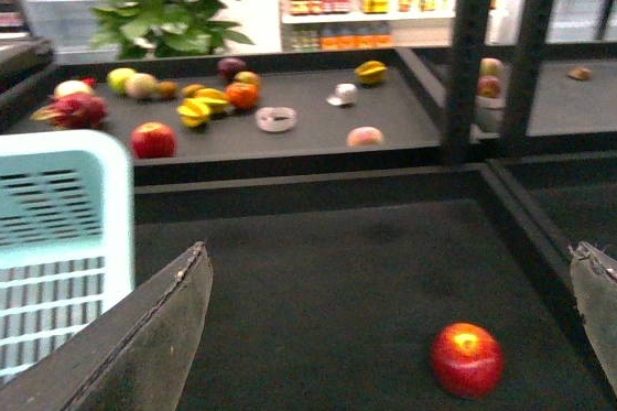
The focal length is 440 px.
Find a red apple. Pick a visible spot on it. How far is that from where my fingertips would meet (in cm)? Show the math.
Where the fingertips would meet: at (380, 253), depth ≈ 10.0 cm
Red apple: at (467, 360), depth ≈ 49.5 cm
Ahead = object depth - fingertip depth = 49.5 - 10.0 = 39.5 cm
Right of the fingertips ≈ 13.0 cm
Down from the fingertips ≈ 21.1 cm
Total distance = sqrt(ahead^2 + right^2 + down^2) = sqrt(39.5^2 + 13.0^2 + 21.1^2) = 46.6 cm
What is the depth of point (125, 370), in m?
0.067
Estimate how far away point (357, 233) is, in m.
0.766
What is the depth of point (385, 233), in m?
0.766
